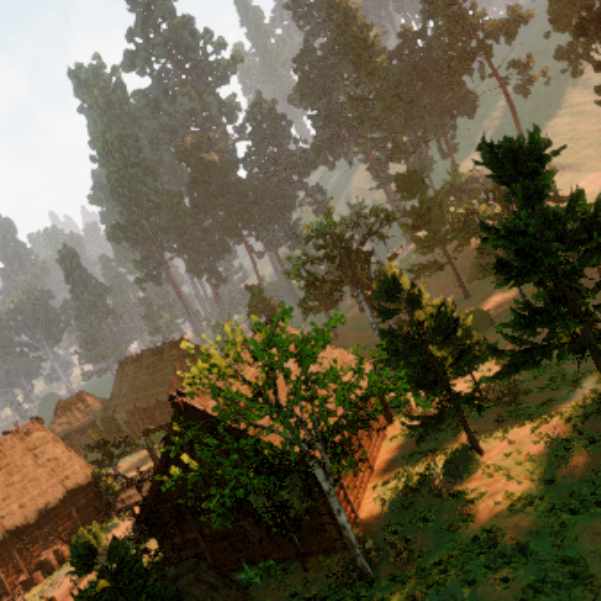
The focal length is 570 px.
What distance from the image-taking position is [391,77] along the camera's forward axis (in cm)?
6889

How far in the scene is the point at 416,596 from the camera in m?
17.8

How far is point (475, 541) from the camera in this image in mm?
19060

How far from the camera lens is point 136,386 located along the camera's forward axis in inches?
2403

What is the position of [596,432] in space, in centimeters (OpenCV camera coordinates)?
(1098, 489, 2085)

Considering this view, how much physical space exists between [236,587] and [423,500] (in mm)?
8051

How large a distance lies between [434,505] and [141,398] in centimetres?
4317

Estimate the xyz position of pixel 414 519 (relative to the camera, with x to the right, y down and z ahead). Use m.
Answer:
(4.42, 8.47, 21.75)

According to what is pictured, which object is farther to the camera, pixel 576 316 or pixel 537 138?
pixel 576 316

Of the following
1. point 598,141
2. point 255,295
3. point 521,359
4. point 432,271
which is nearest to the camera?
point 521,359

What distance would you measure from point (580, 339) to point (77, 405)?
186 ft

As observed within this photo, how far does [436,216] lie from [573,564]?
42.7 metres

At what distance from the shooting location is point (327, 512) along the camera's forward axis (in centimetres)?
2165

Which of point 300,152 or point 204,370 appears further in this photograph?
point 300,152

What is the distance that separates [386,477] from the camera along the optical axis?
26.3 metres

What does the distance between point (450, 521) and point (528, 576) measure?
14.3 ft

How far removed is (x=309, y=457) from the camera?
18.2 m

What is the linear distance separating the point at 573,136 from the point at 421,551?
70302mm

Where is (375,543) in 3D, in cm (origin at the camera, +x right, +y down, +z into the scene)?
(272, 876, 2034)

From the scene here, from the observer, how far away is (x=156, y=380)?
58.6m

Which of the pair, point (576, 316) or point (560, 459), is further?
point (560, 459)

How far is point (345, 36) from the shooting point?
2761 inches

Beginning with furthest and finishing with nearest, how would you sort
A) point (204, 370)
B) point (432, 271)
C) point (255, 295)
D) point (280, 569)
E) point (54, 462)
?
point (255, 295), point (432, 271), point (54, 462), point (280, 569), point (204, 370)
